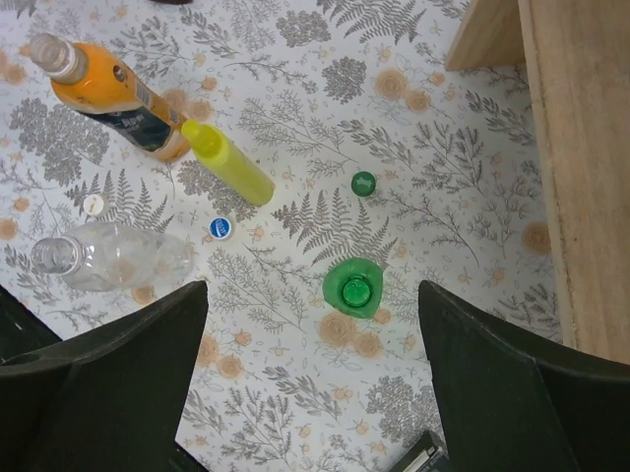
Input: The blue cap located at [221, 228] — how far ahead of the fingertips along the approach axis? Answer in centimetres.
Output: Roughly 23.7cm ahead of the tips.
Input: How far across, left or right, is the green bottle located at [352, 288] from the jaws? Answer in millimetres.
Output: About 32mm right, I think.
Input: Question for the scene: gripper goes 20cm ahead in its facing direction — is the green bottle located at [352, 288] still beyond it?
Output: No.
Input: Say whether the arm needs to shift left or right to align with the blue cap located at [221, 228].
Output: Left.
